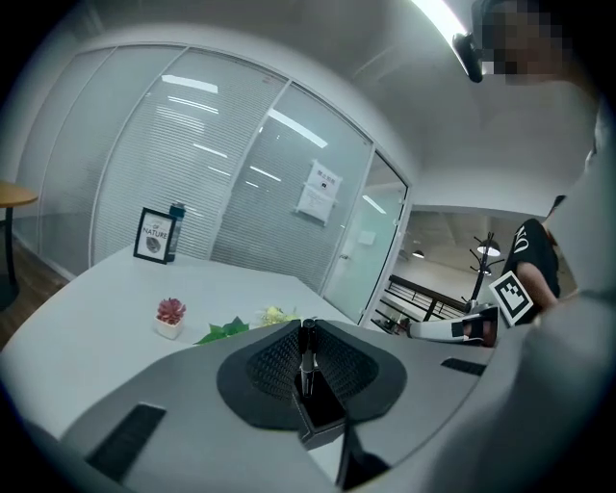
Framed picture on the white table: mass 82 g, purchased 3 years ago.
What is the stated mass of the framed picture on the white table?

82 g

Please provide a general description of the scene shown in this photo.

The photo shows an indoor space seen through a wide-angle camera above a gripper, with a white table bearing several small decorative items. Behind the table stands a glass partition with blinds, and a notice is posted on the glass. A person in a dark shirt is partly visible on the right, near a black-and-white square marker.

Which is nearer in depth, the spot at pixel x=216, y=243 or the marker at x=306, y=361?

marker at x=306, y=361

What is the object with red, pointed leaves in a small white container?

It is a small potted succulent plant, possibly artificial.

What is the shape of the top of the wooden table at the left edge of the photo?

Rounded

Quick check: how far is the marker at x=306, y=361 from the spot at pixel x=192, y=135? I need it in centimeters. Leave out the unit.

137.2

